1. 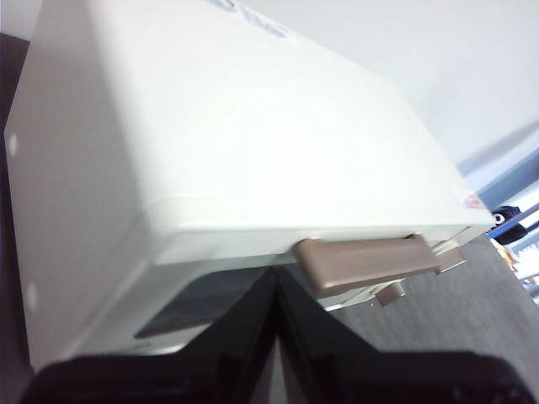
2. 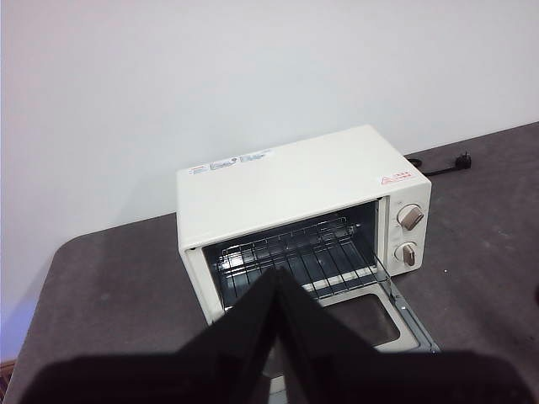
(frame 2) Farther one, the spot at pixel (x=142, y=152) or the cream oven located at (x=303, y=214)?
Ranking the spot at pixel (x=142, y=152) and the cream oven located at (x=303, y=214) by depth, the farther comes out as the spot at pixel (x=142, y=152).
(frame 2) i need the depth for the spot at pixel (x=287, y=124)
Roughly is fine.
Measured from the camera, the spot at pixel (x=287, y=124) is 86 cm away.
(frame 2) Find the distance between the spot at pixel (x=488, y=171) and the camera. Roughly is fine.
The distance between the lens and the spot at pixel (x=488, y=171) is 88 cm.
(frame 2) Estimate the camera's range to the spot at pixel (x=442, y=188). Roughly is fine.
The spot at pixel (x=442, y=188) appears at a camera distance of 85 cm.
